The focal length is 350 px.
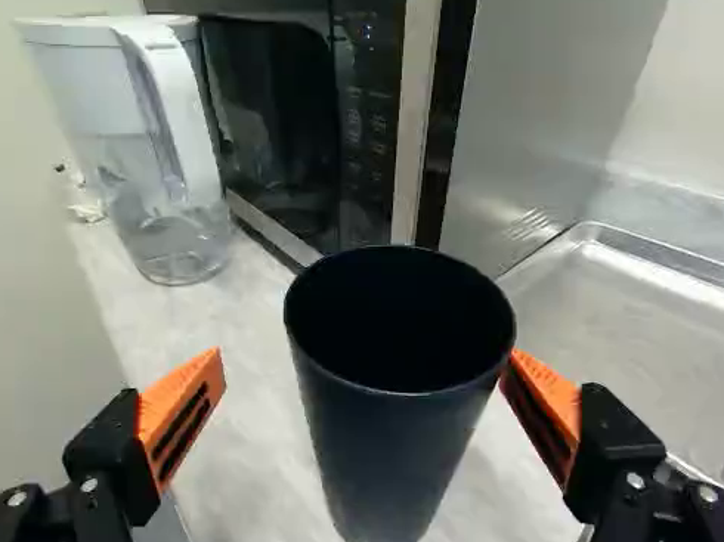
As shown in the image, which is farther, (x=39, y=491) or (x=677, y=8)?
(x=677, y=8)

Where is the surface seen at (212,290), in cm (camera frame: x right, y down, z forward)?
(-17.7, 2.3, 41.4)

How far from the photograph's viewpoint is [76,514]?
95 mm

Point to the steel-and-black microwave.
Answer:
(274,87)

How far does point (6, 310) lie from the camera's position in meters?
0.675

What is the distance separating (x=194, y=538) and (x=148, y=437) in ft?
0.501

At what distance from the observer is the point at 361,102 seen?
235mm

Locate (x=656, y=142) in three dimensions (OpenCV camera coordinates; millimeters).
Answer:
(385, -168, 464)

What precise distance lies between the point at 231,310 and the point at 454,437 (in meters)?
0.314

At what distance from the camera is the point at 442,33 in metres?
0.181

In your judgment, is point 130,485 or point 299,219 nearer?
point 130,485

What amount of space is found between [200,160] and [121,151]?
89 mm

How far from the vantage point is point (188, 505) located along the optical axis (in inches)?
9.09

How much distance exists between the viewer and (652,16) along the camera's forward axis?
349mm

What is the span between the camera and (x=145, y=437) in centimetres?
11.6

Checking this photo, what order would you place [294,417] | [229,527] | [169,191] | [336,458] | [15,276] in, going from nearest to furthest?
1. [336,458]
2. [229,527]
3. [294,417]
4. [169,191]
5. [15,276]

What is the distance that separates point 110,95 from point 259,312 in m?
0.232

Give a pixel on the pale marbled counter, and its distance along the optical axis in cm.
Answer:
(274, 498), 23.4 cm

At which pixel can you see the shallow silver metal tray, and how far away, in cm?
(643, 335), 35.7 cm

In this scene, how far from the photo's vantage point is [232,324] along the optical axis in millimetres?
370
